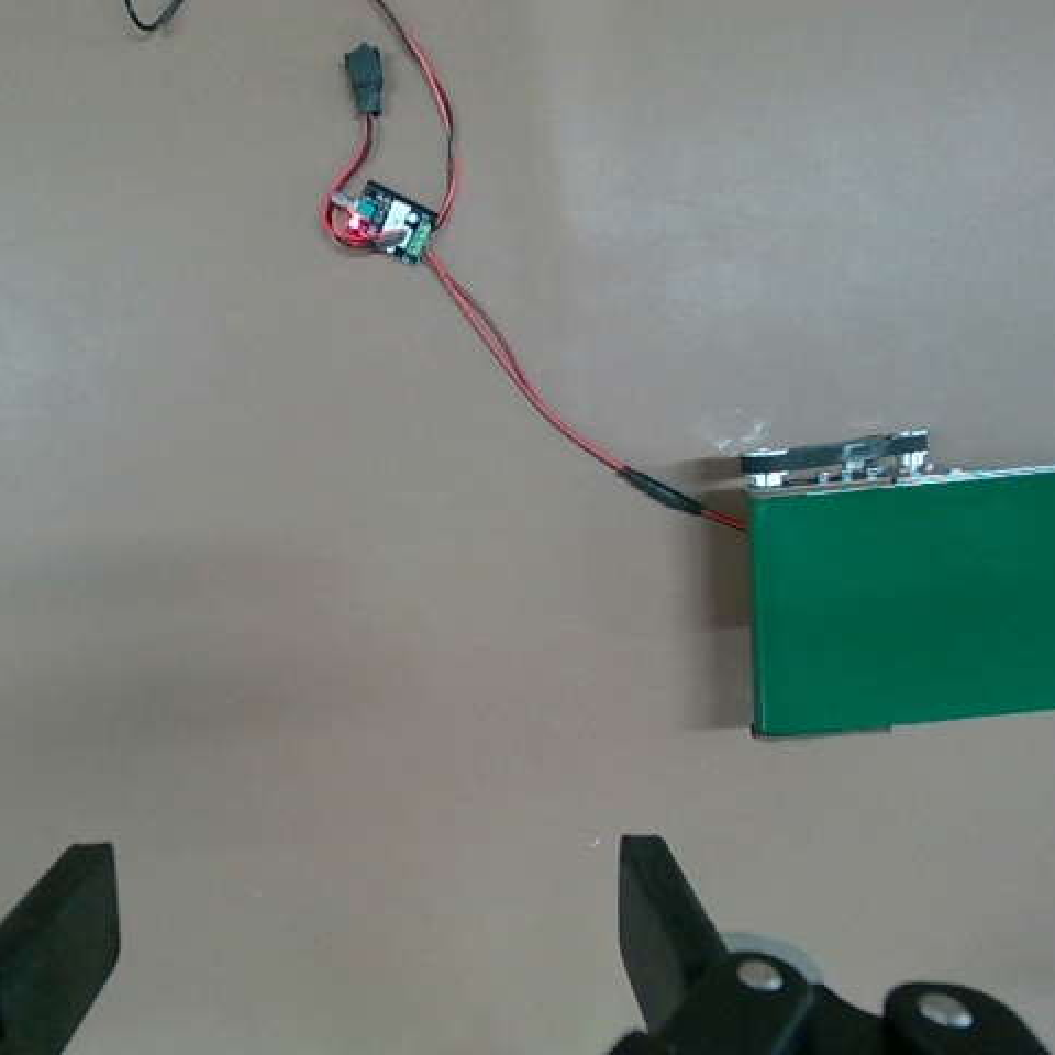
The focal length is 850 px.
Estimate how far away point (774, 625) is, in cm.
51.1
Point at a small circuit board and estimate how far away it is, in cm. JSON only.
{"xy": [403, 225], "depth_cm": 52.7}
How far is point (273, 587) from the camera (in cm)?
58.1
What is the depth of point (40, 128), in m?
0.53
